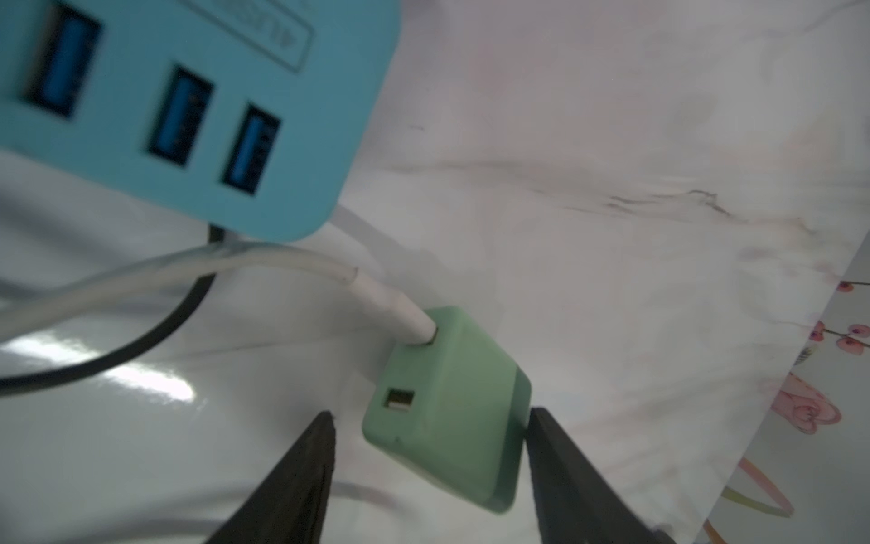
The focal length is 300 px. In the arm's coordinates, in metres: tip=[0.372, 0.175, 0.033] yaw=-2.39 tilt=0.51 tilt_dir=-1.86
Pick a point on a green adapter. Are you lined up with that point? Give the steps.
Green adapter: pixel (452, 423)
Going straight down, the gripper lands at: (426, 434)
Error right in the picture ~ -0.001 m
Error up in the picture ~ 0.016 m
Picture right, in the arm's axes = (cos(yaw), sin(yaw)) = (cos(-2.39), sin(-2.39)) = (-0.731, -0.683)
Picture up, in the arm's axes = (-sin(yaw), cos(yaw)) = (0.683, -0.731)
Move = error right * picture right + error up * picture up = -0.001 * (-0.731, -0.683) + 0.016 * (0.683, -0.731) = (0.012, -0.011) m
Target = tip + move = (0.372, 0.175) + (0.012, -0.011) = (0.384, 0.164) m
Length of the move = sqrt(0.012**2 + (-0.011)**2) = 0.016 m
Lined up (within 0.02 m)? 0.016 < 0.02, so yes
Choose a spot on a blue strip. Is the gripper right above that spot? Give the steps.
Blue strip: pixel (329, 118)
Going straight down, the gripper lands at: (426, 434)
Error right in the picture ~ -0.027 m
Error up in the picture ~ 0.081 m
Picture right, in the arm's axes = (cos(yaw), sin(yaw)) = (cos(-2.39), sin(-2.39)) = (-0.731, -0.683)
Picture up, in the arm's axes = (-sin(yaw), cos(yaw)) = (0.683, -0.731)
Move = error right * picture right + error up * picture up = -0.027 * (-0.731, -0.683) + 0.081 * (0.683, -0.731) = (0.075, -0.041) m
Target = tip + move = (0.372, 0.175) + (0.075, -0.041) = (0.447, 0.134) m
Length of the move = sqrt(0.075**2 + (-0.041)**2) = 0.085 m
Lined up (within 0.02 m)? 0.085 >= 0.02, so no
